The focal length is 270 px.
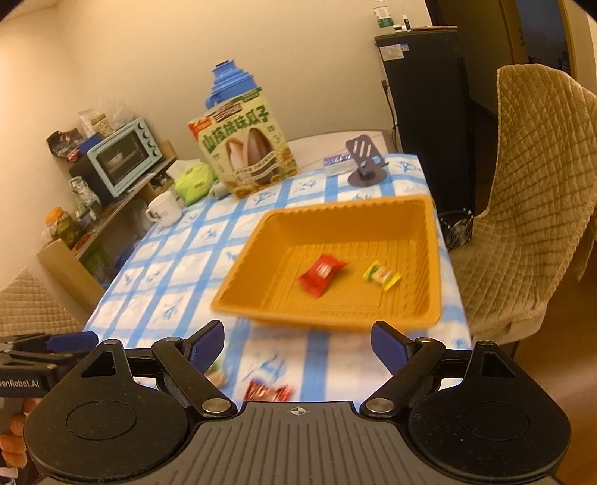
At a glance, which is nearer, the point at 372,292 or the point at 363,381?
the point at 363,381

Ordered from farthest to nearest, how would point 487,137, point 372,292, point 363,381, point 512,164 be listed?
point 487,137
point 512,164
point 372,292
point 363,381

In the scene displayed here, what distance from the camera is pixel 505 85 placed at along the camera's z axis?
480mm

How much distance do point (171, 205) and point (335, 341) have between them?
65.5 centimetres

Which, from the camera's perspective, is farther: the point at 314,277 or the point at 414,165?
the point at 414,165

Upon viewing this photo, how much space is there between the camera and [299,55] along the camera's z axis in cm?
100.3

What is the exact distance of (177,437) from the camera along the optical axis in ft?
0.14

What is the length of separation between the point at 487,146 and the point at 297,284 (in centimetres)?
246.6

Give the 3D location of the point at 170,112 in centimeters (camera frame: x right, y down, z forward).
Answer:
(-70.7, -81.0, 128.2)

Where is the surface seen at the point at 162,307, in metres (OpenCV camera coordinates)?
(-0.266, 0.097, 0.497)

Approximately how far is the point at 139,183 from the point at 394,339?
151.4 centimetres

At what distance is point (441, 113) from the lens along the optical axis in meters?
0.79

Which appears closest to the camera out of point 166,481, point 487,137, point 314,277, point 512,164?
point 166,481

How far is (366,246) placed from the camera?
0.43 metres

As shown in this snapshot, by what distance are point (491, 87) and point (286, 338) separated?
3.11 meters

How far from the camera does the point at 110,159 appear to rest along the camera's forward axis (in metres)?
1.14

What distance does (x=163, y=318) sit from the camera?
0.47 m

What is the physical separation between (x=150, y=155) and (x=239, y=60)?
742mm

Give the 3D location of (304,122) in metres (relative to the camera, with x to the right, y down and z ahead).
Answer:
(0.033, -0.655, 1.237)

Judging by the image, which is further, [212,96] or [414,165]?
[212,96]

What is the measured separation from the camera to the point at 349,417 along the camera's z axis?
53 mm

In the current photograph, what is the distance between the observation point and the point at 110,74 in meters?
1.08

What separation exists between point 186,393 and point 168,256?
651 millimetres
